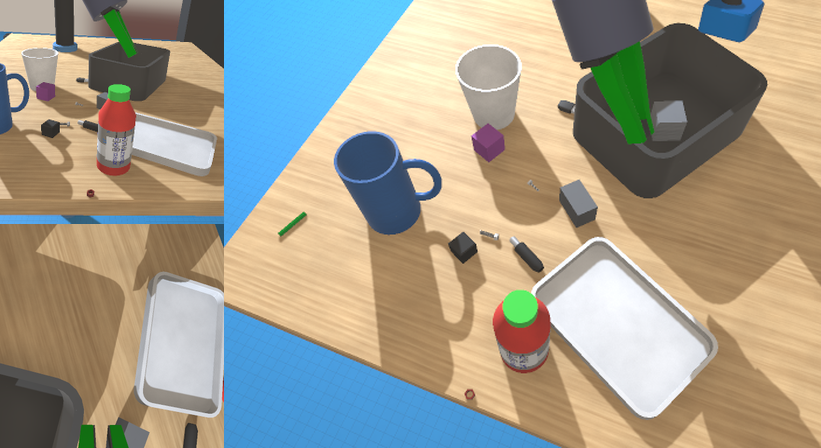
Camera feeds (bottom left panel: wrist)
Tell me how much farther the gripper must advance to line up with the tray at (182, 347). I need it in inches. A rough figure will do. Approximately 6 inches
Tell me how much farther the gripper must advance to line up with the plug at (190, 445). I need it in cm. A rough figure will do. Approximately 8 centimeters
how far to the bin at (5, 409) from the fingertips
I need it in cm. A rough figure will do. Approximately 13 centimeters
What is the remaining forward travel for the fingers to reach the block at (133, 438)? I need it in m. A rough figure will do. Approximately 0.06 meters
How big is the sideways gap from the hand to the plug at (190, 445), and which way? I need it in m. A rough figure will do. 0.12 meters to the right
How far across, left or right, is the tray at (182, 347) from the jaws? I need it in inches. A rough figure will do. 5 inches to the right
